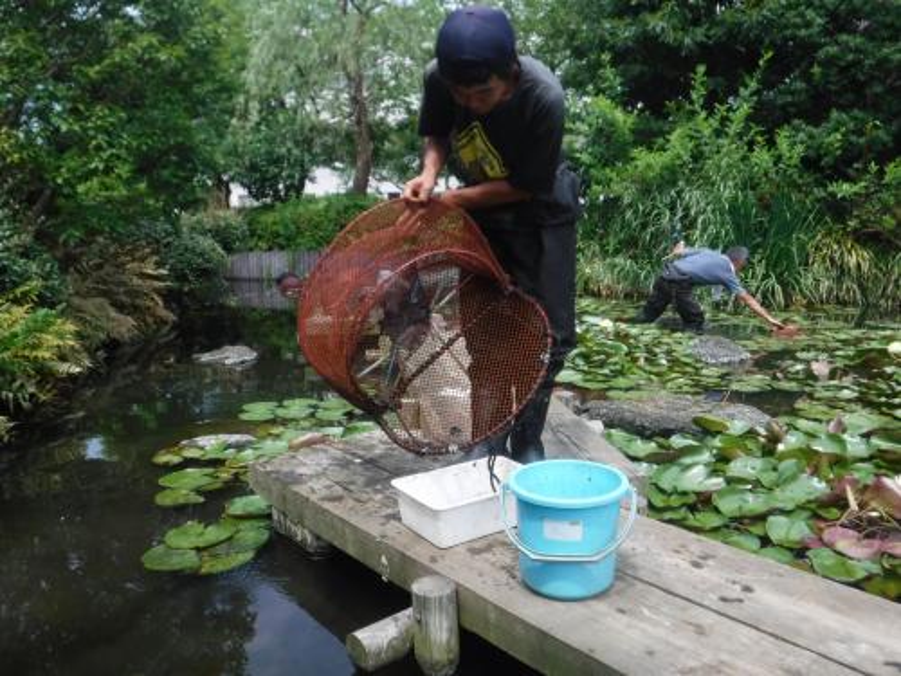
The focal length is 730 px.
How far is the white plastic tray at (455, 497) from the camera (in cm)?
217.7
